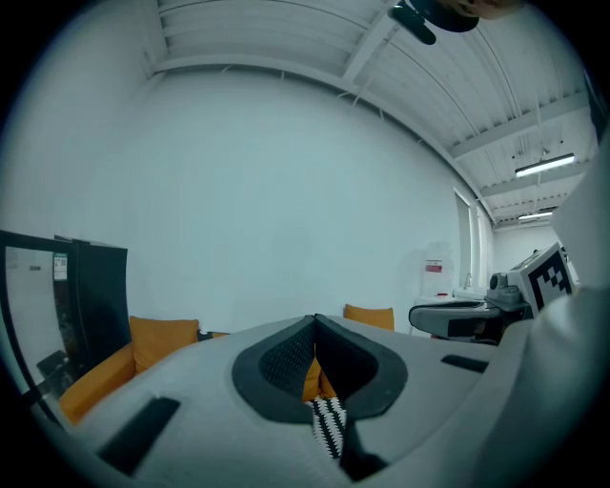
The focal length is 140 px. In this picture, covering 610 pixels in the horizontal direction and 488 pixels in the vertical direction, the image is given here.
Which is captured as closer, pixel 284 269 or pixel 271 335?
pixel 271 335

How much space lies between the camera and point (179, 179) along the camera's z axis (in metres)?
0.62

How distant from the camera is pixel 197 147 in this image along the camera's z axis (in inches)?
25.82

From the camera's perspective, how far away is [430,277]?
3.274 ft

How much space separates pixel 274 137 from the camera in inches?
31.73

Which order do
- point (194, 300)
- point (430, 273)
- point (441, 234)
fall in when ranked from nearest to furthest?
point (194, 300)
point (430, 273)
point (441, 234)

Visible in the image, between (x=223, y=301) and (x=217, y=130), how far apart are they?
3.453 ft

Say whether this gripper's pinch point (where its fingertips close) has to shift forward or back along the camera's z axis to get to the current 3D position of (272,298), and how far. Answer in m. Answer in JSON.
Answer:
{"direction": "forward", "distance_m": 0.631}

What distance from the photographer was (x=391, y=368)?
4.4 cm

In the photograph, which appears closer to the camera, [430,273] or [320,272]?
[320,272]

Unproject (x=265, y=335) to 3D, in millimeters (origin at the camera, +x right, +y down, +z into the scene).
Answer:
(-25, 55, 77)

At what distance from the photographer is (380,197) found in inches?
40.35

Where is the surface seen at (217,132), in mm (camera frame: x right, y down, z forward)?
(-575, -721, 695)

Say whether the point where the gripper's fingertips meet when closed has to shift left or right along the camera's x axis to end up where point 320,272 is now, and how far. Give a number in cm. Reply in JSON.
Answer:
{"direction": "right", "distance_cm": 6.8}

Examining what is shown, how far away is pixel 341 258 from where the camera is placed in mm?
879

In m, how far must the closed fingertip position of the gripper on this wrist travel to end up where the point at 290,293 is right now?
0.70

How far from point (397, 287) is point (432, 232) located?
30.65 inches

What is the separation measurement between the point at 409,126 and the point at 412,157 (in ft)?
1.33

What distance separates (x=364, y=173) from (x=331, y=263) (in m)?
0.73

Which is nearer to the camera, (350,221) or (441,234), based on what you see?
(350,221)

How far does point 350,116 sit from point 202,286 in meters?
1.73

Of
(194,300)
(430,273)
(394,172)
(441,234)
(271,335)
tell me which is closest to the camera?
(271,335)

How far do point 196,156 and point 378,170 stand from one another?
1319 millimetres

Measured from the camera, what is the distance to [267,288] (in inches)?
29.08

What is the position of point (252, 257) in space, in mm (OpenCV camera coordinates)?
(-292, 66, 727)

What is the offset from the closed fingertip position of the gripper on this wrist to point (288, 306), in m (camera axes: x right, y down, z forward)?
(-0.116, 0.287, 0.653)

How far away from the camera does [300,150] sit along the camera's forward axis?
855 mm
